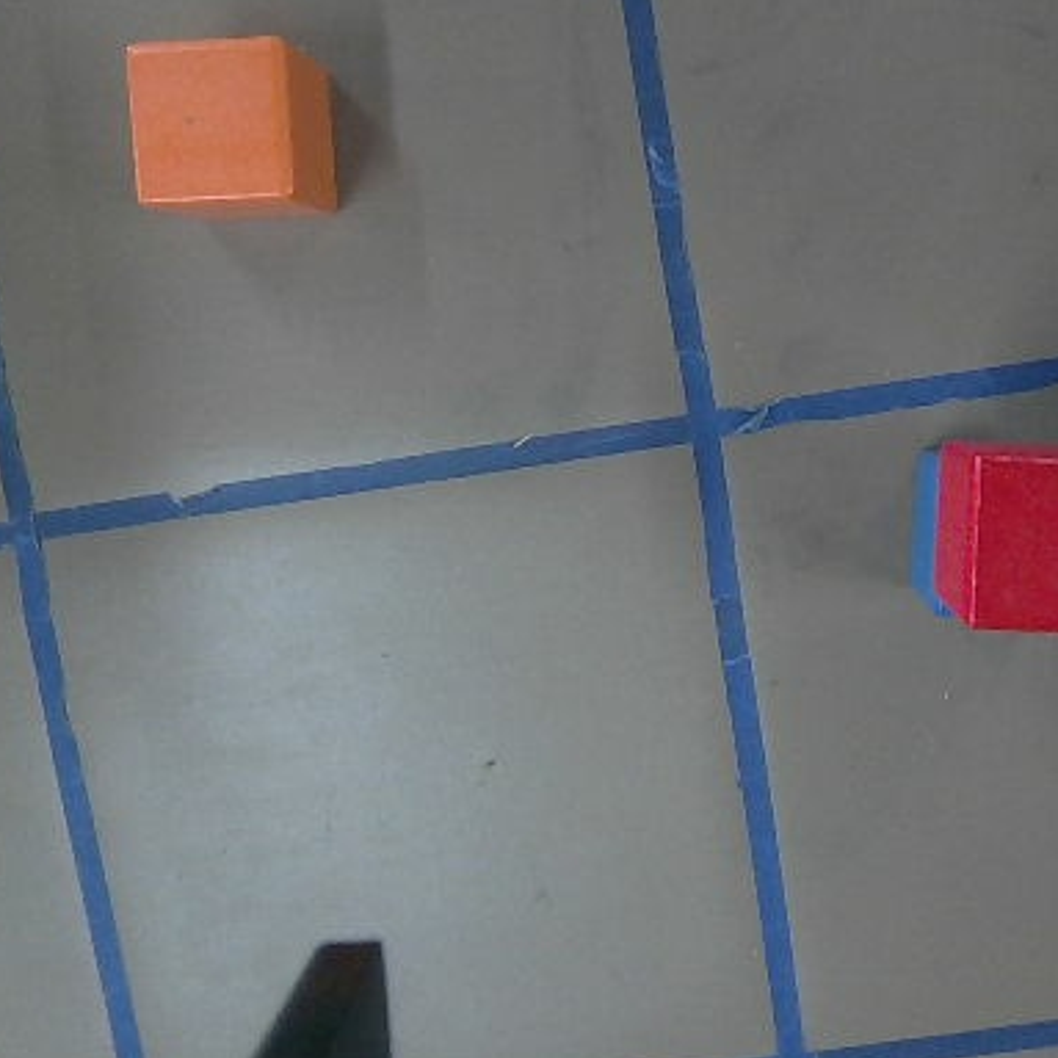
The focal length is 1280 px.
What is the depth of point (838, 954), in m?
0.464
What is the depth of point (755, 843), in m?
0.460
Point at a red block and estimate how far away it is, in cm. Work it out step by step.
Location: (1040, 542)
Endpoints: (1038, 631), (1046, 449)
Span in the image = sqrt((1046 - 1038)^2 + (631 - 449)^2) = 182 px
Actual span ≈ 5.2 cm
Depth = focal length * actual span / span in the image = 1280 * 5.2 / 182 = 36.6 cm
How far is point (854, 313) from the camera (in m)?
0.437
